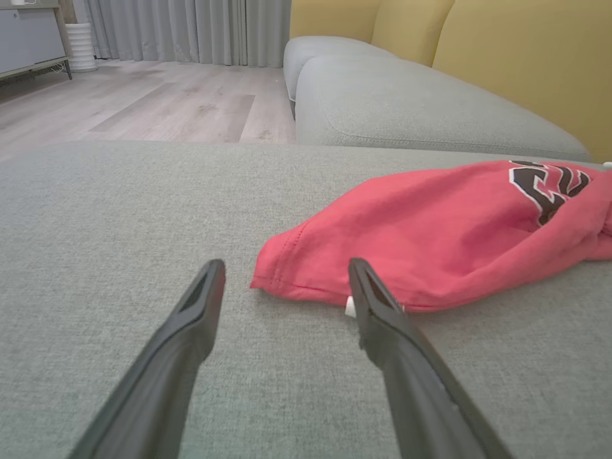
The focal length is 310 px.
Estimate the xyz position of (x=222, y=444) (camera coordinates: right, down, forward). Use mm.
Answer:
(-33, 85, 116)

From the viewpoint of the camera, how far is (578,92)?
2.412 ft

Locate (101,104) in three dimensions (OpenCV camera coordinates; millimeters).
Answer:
(-1226, -756, 1795)

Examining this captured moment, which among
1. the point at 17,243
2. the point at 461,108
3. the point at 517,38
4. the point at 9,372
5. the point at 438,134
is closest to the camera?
the point at 9,372

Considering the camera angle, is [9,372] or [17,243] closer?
[9,372]

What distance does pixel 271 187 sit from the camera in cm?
27.5

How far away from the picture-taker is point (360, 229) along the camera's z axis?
0.622 ft

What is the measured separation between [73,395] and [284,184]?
0.21m

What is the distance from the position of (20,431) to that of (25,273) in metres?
0.10

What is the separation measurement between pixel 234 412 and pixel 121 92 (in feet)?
8.24

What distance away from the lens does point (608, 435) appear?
0.431 feet

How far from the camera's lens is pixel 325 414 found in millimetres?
129

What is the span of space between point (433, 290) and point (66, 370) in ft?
0.59

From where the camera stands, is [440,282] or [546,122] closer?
[440,282]

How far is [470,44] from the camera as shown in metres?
1.19

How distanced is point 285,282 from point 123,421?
116 millimetres

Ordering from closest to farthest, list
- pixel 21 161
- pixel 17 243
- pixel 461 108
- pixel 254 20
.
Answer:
1. pixel 17 243
2. pixel 21 161
3. pixel 461 108
4. pixel 254 20

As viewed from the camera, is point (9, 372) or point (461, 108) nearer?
point (9, 372)

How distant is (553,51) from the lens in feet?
2.68

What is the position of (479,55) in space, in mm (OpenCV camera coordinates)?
(605, -609, 1127)

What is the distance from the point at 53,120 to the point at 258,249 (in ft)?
6.23

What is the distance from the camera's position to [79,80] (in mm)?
2283

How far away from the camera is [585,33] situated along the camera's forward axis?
2.378ft
